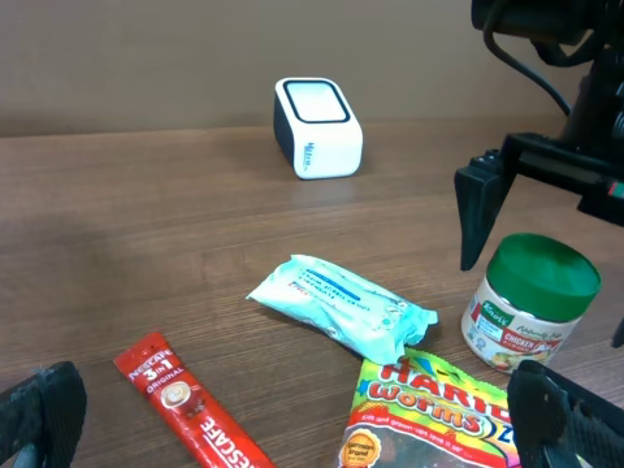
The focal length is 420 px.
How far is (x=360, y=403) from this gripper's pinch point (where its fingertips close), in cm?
18.0

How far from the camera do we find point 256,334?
0.315 meters

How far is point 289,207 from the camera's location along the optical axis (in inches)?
18.22

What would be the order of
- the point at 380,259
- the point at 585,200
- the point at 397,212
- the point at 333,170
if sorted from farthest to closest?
the point at 333,170, the point at 397,212, the point at 380,259, the point at 585,200

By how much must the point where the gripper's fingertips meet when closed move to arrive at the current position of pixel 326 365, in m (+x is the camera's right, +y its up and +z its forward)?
(0.014, -0.060, 0.204)

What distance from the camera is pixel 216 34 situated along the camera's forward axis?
21.44 inches

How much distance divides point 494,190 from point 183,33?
0.443m

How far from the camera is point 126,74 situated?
0.533 m

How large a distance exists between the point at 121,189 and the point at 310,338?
10.94 inches

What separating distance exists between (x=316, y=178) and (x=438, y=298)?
0.724 feet

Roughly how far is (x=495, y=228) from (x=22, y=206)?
19.67 inches

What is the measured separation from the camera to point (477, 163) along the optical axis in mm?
274

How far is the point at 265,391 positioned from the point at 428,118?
1.992 feet

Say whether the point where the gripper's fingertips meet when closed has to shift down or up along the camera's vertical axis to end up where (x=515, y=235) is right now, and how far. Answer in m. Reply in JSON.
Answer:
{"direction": "up", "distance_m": 0.033}

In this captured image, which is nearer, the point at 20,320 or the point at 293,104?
the point at 20,320

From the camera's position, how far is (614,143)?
21.9 centimetres

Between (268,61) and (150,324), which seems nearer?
(150,324)

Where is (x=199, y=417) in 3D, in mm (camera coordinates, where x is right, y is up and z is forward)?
(-66, -109, 246)

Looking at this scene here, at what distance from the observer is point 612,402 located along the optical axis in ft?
0.998

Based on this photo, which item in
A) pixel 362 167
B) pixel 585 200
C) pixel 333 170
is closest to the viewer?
pixel 585 200

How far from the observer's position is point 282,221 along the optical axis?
438mm

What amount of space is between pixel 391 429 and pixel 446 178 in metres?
0.398

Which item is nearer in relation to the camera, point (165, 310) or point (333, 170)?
point (165, 310)

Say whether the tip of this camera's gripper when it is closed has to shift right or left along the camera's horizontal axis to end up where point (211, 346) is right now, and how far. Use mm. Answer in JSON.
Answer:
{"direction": "left", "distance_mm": 69}

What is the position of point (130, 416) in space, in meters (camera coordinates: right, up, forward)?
(-0.110, -0.111, 0.252)

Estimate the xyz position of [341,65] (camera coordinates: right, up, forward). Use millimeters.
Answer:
(44, 252, 632)

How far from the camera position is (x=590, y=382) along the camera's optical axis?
316 mm
